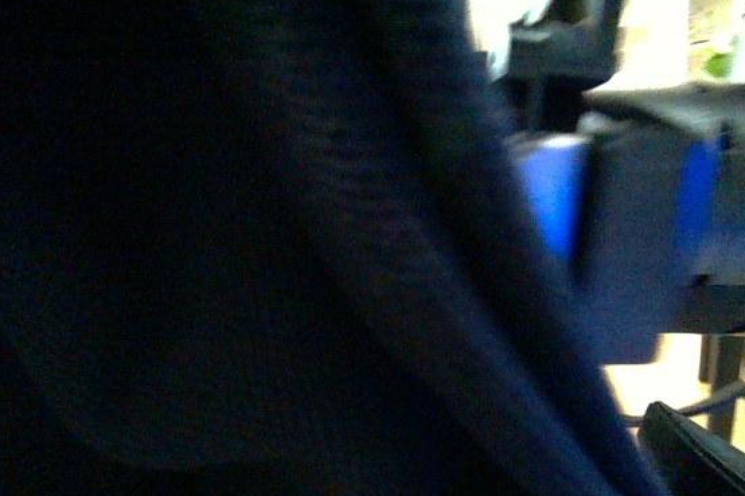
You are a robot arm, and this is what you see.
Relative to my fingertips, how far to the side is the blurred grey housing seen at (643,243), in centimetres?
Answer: right by 3.2
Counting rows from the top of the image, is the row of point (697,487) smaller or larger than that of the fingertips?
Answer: larger
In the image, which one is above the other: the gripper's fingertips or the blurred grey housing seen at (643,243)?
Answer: the blurred grey housing seen at (643,243)
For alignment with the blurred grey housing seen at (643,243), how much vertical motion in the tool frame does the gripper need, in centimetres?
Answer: up by 3.6
